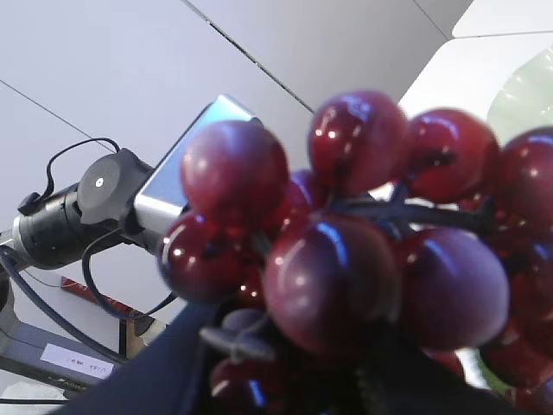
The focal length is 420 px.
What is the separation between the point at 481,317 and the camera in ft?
0.250

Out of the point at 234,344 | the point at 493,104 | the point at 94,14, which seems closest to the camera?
the point at 234,344

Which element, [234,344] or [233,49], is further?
[233,49]

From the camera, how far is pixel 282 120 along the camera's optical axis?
1.340 meters

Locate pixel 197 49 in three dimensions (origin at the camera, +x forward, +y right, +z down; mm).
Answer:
(1195, -227, -398)

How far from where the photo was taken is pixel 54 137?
1.171 m

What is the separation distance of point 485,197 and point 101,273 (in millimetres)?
1320

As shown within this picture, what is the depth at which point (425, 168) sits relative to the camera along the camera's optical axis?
0.304 ft

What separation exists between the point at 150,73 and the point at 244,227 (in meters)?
1.195

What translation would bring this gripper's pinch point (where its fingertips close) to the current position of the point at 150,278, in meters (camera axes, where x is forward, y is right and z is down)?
(1.192, -0.393, 0.244)

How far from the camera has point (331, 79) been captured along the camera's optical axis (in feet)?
4.401

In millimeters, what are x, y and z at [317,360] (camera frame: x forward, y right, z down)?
(76, 7, 30)

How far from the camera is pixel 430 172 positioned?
9.2cm

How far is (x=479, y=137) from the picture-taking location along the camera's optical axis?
9.1 centimetres

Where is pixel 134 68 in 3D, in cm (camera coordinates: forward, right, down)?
(116.4, -39.3, -33.5)

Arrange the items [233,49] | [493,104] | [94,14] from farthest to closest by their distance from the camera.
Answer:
[233,49] > [94,14] > [493,104]

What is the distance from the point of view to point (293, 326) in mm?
69

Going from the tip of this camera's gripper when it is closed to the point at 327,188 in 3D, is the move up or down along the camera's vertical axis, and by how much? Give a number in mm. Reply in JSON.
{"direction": "up", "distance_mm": 26}

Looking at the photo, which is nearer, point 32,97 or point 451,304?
point 451,304

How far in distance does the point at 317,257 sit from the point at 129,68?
47.84 inches

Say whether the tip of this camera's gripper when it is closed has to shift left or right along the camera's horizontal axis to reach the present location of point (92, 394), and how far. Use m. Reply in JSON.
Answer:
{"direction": "left", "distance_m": 0.028}

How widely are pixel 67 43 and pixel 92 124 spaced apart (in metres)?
0.215

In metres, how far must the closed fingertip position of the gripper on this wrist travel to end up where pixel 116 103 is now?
1.185

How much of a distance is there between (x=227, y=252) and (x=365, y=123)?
3.9 centimetres

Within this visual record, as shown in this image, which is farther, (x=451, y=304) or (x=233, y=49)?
(x=233, y=49)

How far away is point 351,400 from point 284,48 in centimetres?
127.5

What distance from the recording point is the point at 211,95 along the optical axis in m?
1.249
